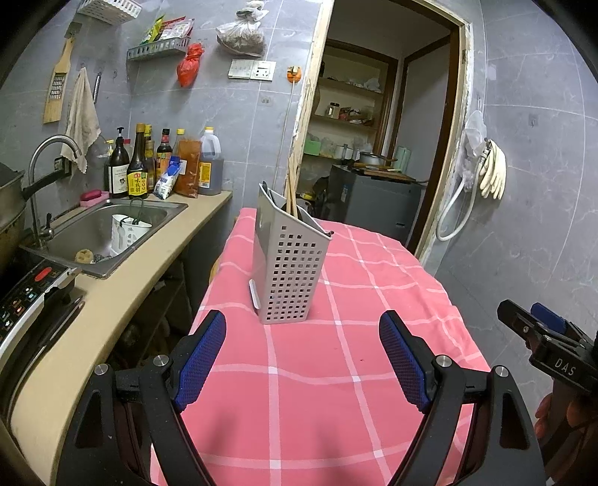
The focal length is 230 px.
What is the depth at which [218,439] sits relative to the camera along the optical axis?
0.468ft

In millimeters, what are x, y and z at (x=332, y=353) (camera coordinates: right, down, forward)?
(41, 132, 278)

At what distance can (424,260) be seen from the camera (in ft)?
3.452

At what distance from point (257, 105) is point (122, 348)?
954mm

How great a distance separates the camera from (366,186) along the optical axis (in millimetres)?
1236

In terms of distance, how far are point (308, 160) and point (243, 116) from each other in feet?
4.592

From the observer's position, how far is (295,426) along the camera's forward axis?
0.575ft

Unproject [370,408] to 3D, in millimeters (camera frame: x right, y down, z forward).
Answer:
(79, 175, 206)

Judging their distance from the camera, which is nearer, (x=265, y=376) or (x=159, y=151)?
(x=265, y=376)

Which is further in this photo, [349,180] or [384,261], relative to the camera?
[349,180]

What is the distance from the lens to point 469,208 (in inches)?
31.49

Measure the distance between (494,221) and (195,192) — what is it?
117.2 centimetres

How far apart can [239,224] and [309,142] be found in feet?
5.120

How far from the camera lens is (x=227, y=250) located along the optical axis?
1.397 ft

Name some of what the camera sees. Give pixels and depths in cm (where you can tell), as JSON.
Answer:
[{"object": "pink checked cloth", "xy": [336, 373], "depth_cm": 24.7}, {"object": "grey perforated utensil holder", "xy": [286, 277], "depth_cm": 27.4}, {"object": "steel sink", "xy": [101, 232]}]

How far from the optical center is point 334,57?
155.8cm

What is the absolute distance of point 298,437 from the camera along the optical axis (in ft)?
0.539

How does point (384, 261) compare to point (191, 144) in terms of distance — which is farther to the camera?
point (191, 144)
